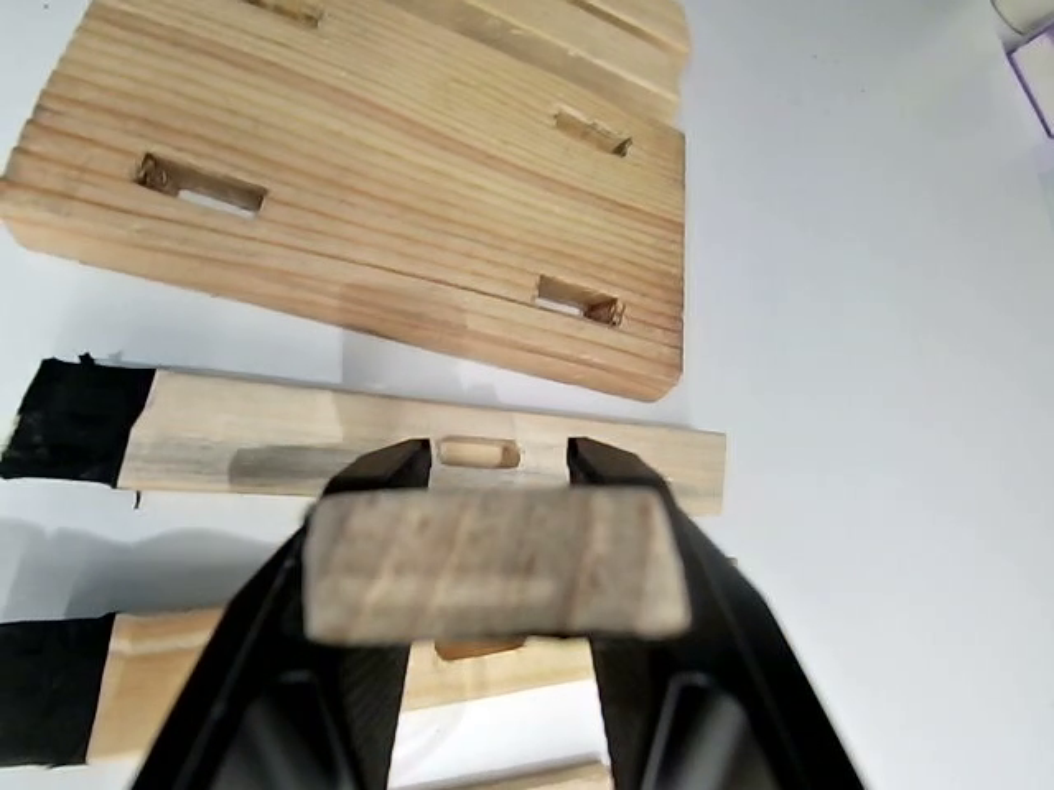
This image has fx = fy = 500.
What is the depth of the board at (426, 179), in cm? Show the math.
Physical span ≈ 23.3 cm
Edges: (49, 85), (683, 243)
Span in pixels = √((683 − 49)² + (243 − 85)²) = 653 px
Depth = focal length × physical span / span in pixels = 500 × 23.3 / 653 = 17.8 cm
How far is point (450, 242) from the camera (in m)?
0.19
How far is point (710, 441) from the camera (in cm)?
20.7
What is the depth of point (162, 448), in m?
0.14
